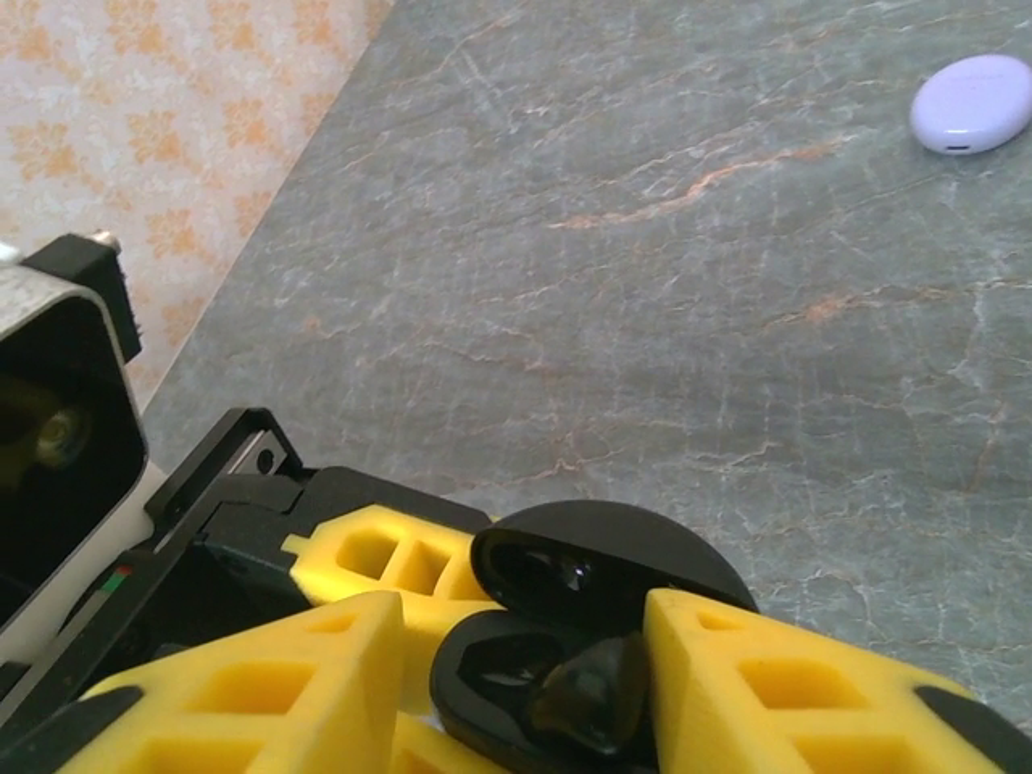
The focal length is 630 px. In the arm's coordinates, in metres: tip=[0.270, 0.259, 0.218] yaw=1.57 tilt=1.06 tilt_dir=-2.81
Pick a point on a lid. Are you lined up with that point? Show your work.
Lid: pixel (574, 563)
Spot straight below the gripper: (560, 629)
Error right in the picture ≈ 0.006 m
Error up in the picture ≈ 0.009 m
Picture right, in the arm's axes = (cos(yaw), sin(yaw)) = (cos(1.57), sin(1.57)) = (0.001, 1.000)
Picture up, in the arm's axes = (-sin(yaw), cos(yaw)) = (-1.000, 0.001)
Move = error right × picture right + error up × picture up = 0.006 × (0.001, 1.000) + 0.009 × (-1.000, 0.001) = (-0.009, 0.006) m
Goal = tip + move = (0.270, 0.259) + (-0.009, 0.006) = (0.261, 0.265) m
Length of the move = √((-0.009)² + 0.006²) = 0.011 m
Lined up (within 0.02 m)? 0.011 < 0.02, so yes
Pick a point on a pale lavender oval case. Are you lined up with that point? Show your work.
Pale lavender oval case: pixel (973, 105)
Spot straight below the gripper: (560, 629)
Error right in the picture ≈ 0.135 m
Error up in the picture ≈ 0.236 m
Picture right, in the arm's axes = (cos(yaw), sin(yaw)) = (cos(1.57), sin(1.57)) = (0.001, 1.000)
Picture up, in the arm's axes = (-sin(yaw), cos(yaw)) = (-1.000, 0.001)
Move = error right × picture right + error up × picture up = 0.135 × (0.001, 1.000) + 0.236 × (-1.000, 0.001) = (-0.236, 0.135) m
Goal = tip + move = (0.270, 0.259) + (-0.236, 0.135) = (0.034, 0.394) m
Length of the move = √((-0.236)² + 0.135²) = 0.272 m
Lined up (within 0.02 m)? 0.272 ≥ 0.02, so no
